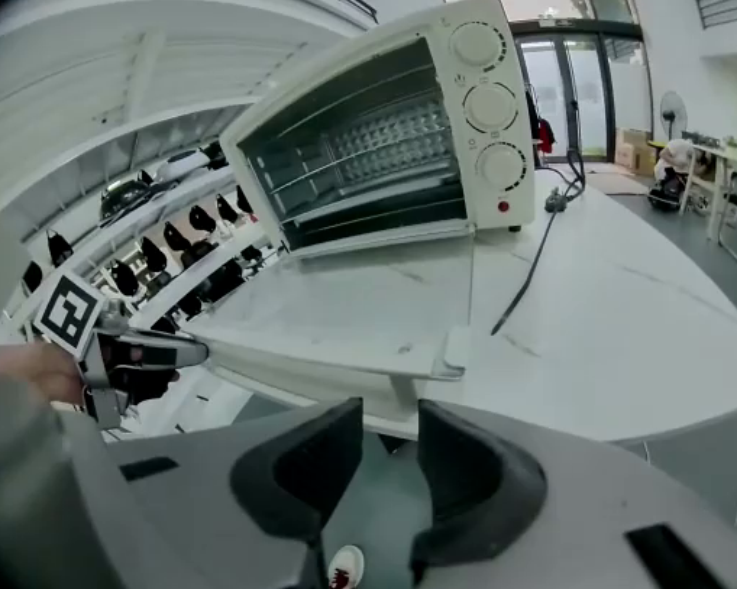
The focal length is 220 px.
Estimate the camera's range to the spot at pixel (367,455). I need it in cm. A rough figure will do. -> Depth: 73 centimeters.
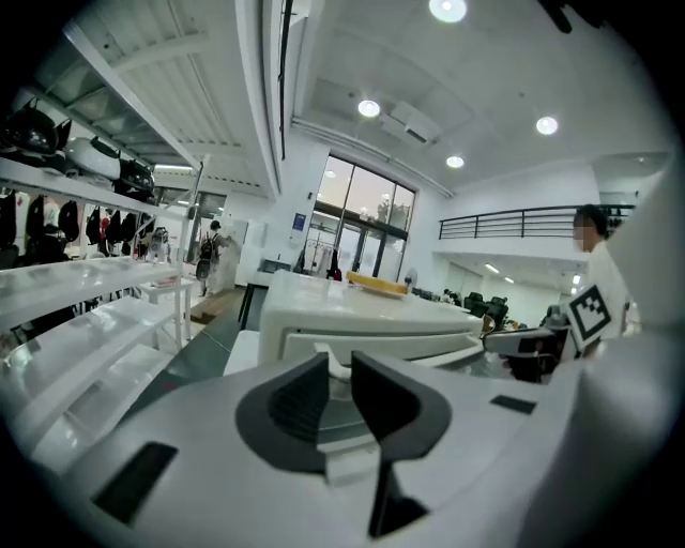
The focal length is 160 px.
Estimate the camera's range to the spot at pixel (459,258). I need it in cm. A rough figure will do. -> Depth: 507 centimeters.
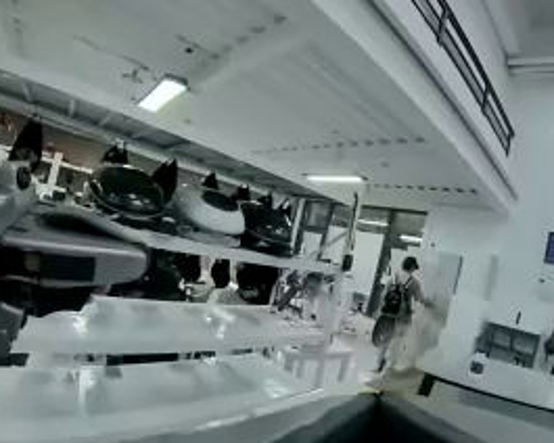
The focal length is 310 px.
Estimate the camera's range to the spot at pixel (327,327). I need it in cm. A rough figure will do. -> Depth: 181 centimeters.
